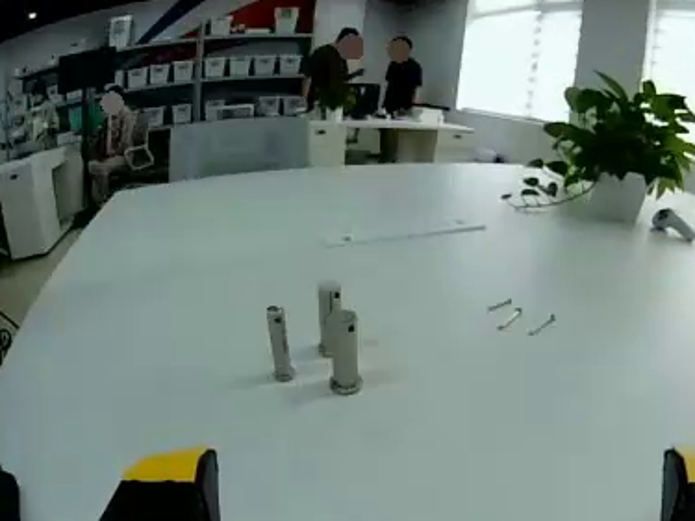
depth of the point at (x=564, y=62) - 261.7cm
the point at (x=584, y=368) camera distance - 30.3cm
the point at (x=569, y=301) depth estimate - 42.0cm
depth at the point at (x=495, y=208) - 79.1cm
the point at (x=564, y=115) camera distance - 272.7cm
camera depth of the point at (x=366, y=308) - 41.0cm
distance from camera to the point at (x=477, y=195) - 87.7cm
